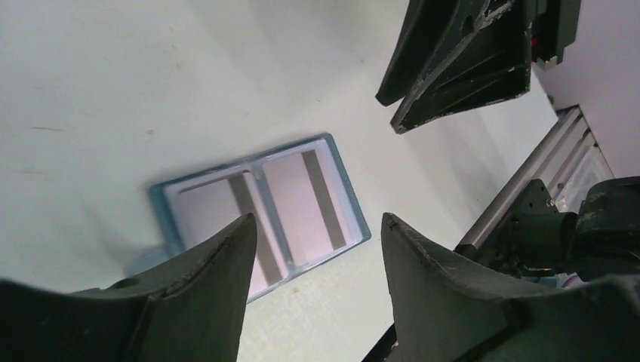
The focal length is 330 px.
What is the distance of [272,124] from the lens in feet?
0.91

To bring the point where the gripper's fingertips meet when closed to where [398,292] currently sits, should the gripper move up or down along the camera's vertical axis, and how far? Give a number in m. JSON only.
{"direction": "down", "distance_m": 0.021}

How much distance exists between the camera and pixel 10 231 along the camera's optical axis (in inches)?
7.32

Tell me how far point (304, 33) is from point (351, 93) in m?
0.07

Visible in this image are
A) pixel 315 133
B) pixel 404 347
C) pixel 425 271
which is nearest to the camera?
pixel 425 271

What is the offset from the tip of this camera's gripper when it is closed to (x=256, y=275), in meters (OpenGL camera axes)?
(-0.046, -0.051, -0.089)

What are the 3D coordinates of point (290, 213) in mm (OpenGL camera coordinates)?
(-25, -25, -262)

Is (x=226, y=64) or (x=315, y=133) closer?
(x=226, y=64)

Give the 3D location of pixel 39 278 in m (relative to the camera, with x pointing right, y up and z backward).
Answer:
(-0.165, -0.056, -0.188)

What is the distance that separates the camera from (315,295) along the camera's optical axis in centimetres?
26.7

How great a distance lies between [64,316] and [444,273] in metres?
0.07

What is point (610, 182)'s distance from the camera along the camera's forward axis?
0.31 m

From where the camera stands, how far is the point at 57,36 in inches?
8.41

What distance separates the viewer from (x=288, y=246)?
0.843ft

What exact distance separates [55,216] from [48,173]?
27 millimetres

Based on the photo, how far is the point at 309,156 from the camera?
277 millimetres

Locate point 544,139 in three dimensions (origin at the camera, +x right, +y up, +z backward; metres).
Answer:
(0.337, 0.065, -0.487)

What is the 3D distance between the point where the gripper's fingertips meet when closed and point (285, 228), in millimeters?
114

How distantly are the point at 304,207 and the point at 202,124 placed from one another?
103 millimetres

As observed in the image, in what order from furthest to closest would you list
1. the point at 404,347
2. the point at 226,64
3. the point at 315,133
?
the point at 315,133, the point at 226,64, the point at 404,347

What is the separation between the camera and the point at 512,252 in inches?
14.67

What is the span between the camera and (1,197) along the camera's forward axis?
7.36 inches

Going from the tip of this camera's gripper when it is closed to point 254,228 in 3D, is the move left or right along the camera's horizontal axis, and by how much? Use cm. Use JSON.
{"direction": "left", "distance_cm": 2.8}

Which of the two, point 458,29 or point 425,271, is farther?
point 458,29

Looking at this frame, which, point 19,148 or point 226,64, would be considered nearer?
point 19,148

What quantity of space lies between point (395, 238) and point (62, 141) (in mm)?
216
